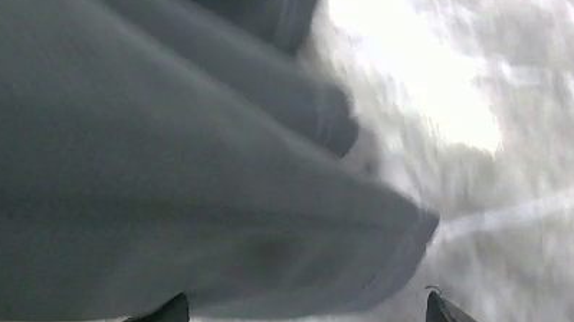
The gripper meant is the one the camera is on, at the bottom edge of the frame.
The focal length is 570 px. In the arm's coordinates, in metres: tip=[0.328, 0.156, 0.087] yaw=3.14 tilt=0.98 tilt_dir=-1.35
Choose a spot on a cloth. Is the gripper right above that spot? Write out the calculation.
Cloth: at (97, 135)
Spot straight below the gripper: (365, 301)
Gap right in the picture ~ -0.011 m
Gap up in the picture ~ 0.031 m
Picture right, in the arm's axes = (cos(yaw), sin(yaw)) = (cos(3.14), sin(3.14)) = (-1.000, 0.002)
Picture up, in the arm's axes = (-sin(yaw), cos(yaw)) = (-0.002, -1.000)
Move = gap right * picture right + gap up * picture up = -0.011 * (-1.000, 0.002) + 0.031 * (-0.002, -1.000) = (0.011, -0.031) m
Goal = tip + move = (0.328, 0.156) + (0.011, -0.031) = (0.339, 0.125) m
Length of the move = sqrt(0.011**2 + (-0.031)**2) = 0.033 m
Lined up (within 0.02 m)? 0.033 >= 0.02, so no
